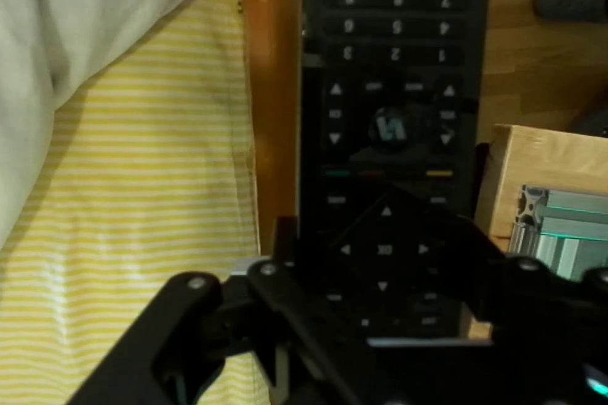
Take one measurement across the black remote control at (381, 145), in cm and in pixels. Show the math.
Physical size ≈ 5.6 cm
Edges: (300, 143), (474, 148)
Apparent size = √((474 - 300)² + (148 - 143)²) = 174 px
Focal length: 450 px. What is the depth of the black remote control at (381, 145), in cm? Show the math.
Distance from the camera = focal length × physical size / apparent size = 450 × 5.6 / 174 = 14.5 cm
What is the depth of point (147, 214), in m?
0.345
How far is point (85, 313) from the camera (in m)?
0.351
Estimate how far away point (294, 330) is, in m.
0.091
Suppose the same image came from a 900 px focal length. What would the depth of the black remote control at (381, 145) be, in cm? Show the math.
Distance from the camera = focal length × physical size / apparent size = 900 × 5.6 / 174 = 29.0 cm
